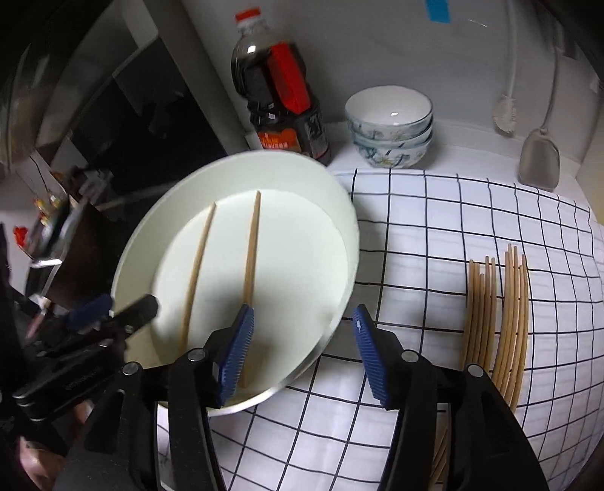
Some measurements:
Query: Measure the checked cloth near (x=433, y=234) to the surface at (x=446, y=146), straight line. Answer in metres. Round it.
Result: 0.20 m
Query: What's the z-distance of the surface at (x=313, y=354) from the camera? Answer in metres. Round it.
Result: 0.13 m
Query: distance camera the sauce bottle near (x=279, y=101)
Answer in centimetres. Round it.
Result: 25 cm
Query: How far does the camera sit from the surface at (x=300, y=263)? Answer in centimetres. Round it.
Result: 23 cm
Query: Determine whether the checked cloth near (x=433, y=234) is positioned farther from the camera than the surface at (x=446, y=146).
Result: No
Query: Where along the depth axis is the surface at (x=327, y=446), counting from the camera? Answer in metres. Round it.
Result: 0.16 m
